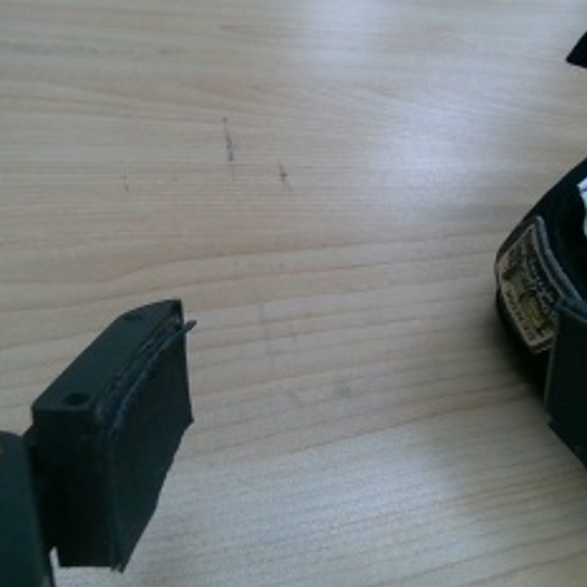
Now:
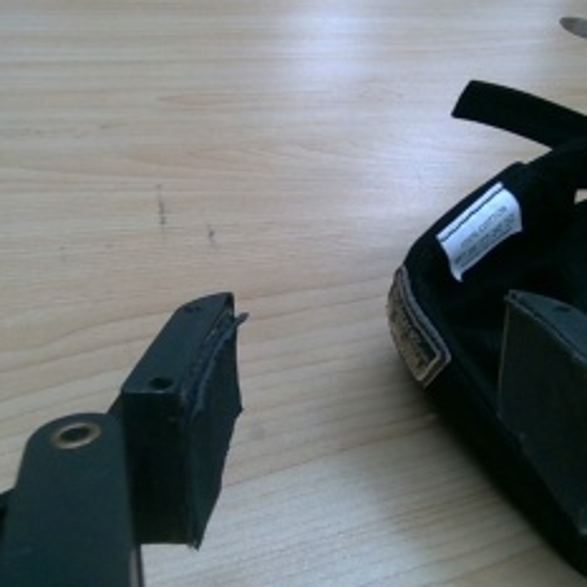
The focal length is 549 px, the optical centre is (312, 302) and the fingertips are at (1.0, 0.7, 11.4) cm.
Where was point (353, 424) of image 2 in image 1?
[444, 388]
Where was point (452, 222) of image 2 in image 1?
out of view
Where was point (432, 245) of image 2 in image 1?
[570, 195]
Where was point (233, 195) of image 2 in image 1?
[304, 135]
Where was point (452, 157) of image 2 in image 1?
[530, 115]
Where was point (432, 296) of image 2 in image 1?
[567, 251]
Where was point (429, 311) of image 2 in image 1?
[566, 267]
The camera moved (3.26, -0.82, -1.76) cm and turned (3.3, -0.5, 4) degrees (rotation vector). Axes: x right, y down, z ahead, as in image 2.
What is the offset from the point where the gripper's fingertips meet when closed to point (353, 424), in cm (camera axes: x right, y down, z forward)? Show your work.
Match in image 1: (444, 388)
Lens distortion: small
With the camera's turn undone = (444, 388) rotated by (-3.3, 0.5, -4) degrees = (457, 411)
Parallax in x = 457 − 353 = 104 px
Pixels from centre = 457 − 312 = 145 px
Depth = (focal length × move right − pixels from centre × move ahead) / parallax = (549 × 3.26 − 145 × (-1.76)) / 104 = (1789.74 − (-255.2)) / 104 = 2044.94 / 104 = 19.7 cm
Right of the camera = (x − centre x) × depth / focal length = (353 − 312) × 19.7 / 549 = 1.5 cm
Down from the camera = (y − centre y) × depth / focal length = (424 − 302) × 19.7 / 549 = 4.4 cm
Offset = (right, down, depth) − fingertips = (1.5, 4.4, 19.7) − (1.0, 0.7, 11.4) = (0.5, 3.7, 8.3) cm
Would closing now pinch that exact spot? no
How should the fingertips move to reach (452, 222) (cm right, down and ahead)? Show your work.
Match in image 1: out of view, so can't triangulate
Estimated depth ≈ 16.6 cm
Right of the camera = (x − centre x) × depth / focal length = (452 − 312) × 16.6 / 549 = 4.2 cm
Down from the camera = (y − centre y) × depth / focal length = (222 − 302) × 16.6 / 549 = -2.4 cm
Offset = (right, down, depth) − fingertips = (4.2, -2.4, 16.6) − (1.0, 0.7, 11.4) = (3.2, -3.1, 5.2) cm
Would closing now pinch that exact spot? no
